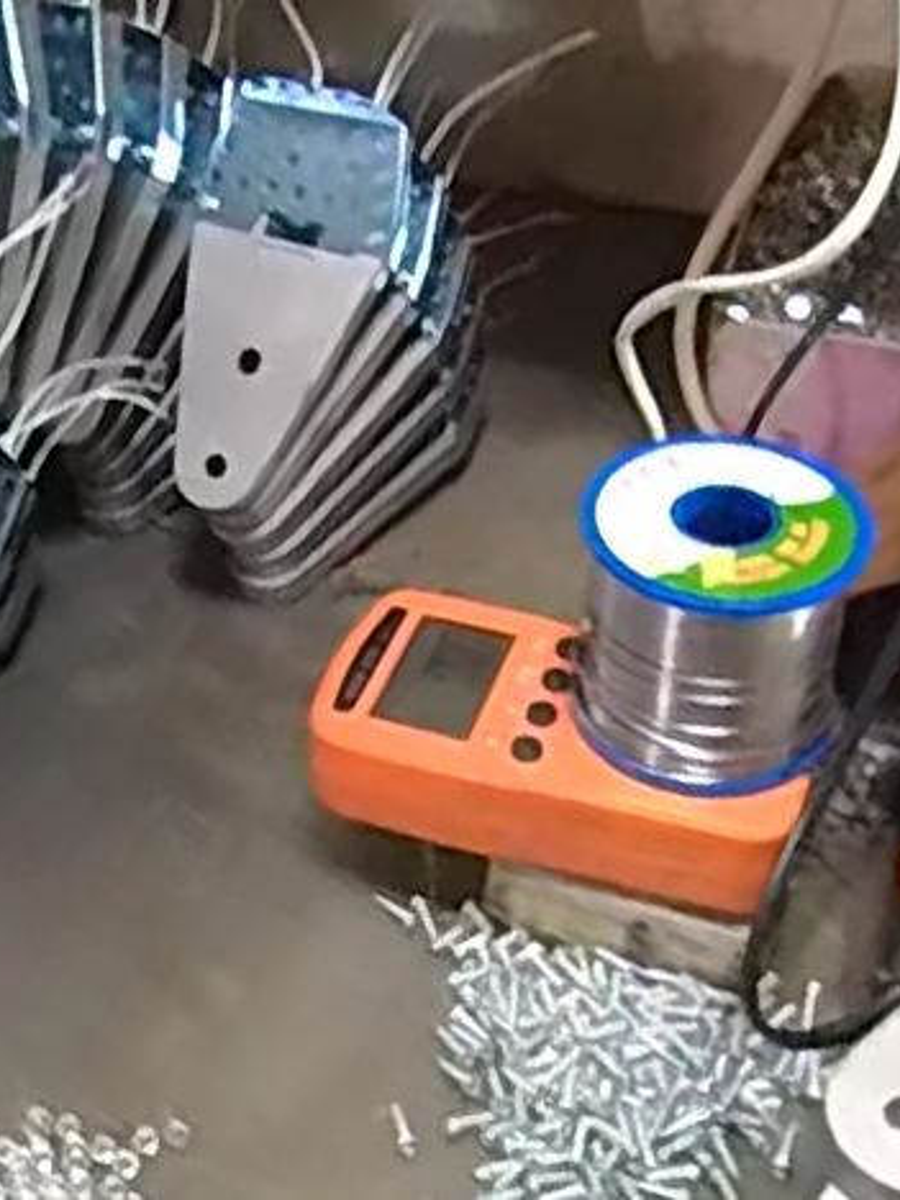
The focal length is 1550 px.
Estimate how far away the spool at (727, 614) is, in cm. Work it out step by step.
Edge pixels: (725, 434), (725, 794)
Actual size ≈ 9.1 cm
Apparent size = 794 − 434 = 360 px
Depth = focal length × actual size ÷ apparent size = 1550 × 9.1 ÷ 360 = 39.2 cm
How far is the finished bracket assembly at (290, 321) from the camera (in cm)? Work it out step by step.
Edge pixels: (339, 92), (218, 511)
Actual size ≈ 14.6 cm
Apparent size = √((339 − 218)² + (511 − 92)²) = 436 px
Depth = focal length × actual size ÷ apparent size = 1550 × 14.6 ÷ 436 = 51.9 cm
